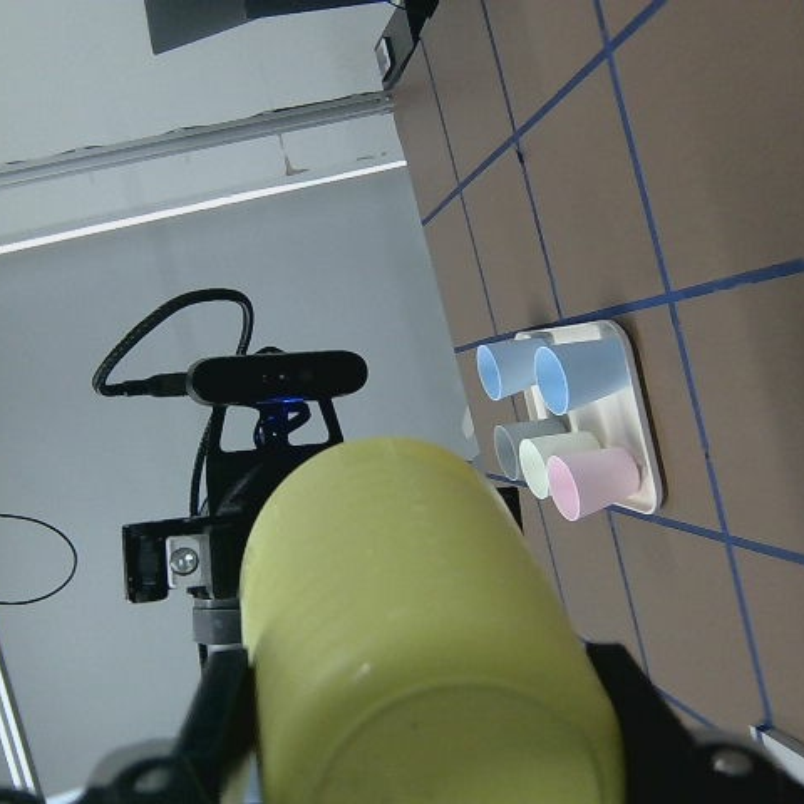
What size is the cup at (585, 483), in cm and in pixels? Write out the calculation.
Real span ≈ 9.8 cm
Edge pixels: (552, 489), (638, 475)
Span in pixels = √((638 − 552)² + (489 − 475)²) = 87 px
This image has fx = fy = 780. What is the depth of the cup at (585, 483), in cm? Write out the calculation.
Distance = focal length × real span / span in pixels = 780 × 9.8 / 87 = 87.9 cm
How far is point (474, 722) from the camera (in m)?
0.11
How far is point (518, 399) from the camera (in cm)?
119.5
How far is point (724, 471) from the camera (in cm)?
72.6
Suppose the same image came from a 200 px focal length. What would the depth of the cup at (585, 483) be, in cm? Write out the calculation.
Distance = focal length × real span / span in pixels = 200 × 9.8 / 87 = 22.5 cm
